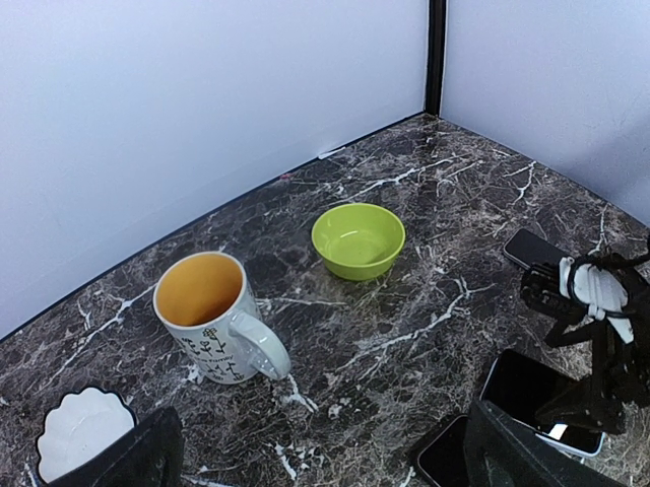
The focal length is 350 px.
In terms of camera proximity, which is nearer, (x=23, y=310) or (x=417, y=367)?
(x=417, y=367)

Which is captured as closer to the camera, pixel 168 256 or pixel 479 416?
pixel 479 416

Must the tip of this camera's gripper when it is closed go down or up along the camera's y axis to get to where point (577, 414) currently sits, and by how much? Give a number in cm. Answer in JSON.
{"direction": "down", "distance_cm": 7.5}

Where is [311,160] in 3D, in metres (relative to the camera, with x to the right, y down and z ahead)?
(-0.011, -0.168, 0.678)

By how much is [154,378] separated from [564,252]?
569mm

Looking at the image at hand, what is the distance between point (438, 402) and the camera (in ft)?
1.016

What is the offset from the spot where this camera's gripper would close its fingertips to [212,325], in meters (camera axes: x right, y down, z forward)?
(-0.085, 0.009, 0.172)

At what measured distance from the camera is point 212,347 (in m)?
0.282

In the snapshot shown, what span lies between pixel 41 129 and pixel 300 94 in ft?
1.401

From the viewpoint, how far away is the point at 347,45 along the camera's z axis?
1.916 ft

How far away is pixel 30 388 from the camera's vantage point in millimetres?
336

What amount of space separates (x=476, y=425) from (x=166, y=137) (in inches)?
20.44

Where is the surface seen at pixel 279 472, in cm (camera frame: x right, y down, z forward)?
(-3.4, 21.0, 27.5)

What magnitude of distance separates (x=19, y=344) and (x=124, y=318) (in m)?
0.209

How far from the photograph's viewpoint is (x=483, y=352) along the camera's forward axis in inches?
13.40

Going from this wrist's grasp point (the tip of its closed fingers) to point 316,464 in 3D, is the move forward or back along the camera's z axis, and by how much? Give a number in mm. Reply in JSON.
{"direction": "forward", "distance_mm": 186}

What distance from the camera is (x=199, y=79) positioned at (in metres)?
0.458

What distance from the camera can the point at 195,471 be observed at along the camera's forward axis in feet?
0.905

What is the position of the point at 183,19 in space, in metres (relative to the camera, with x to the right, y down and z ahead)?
(-0.186, -0.315, 0.392)

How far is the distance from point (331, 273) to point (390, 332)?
11.3 centimetres

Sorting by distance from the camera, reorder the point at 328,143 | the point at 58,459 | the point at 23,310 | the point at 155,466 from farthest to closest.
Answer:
1. the point at 328,143
2. the point at 23,310
3. the point at 58,459
4. the point at 155,466

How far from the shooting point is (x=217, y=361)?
300 mm

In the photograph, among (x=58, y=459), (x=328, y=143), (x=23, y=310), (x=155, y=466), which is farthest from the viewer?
(x=328, y=143)

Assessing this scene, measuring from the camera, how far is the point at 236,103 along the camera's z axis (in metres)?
0.518

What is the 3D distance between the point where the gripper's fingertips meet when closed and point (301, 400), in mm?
257

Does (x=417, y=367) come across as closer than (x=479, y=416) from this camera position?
No

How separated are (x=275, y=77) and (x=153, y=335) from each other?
0.439m
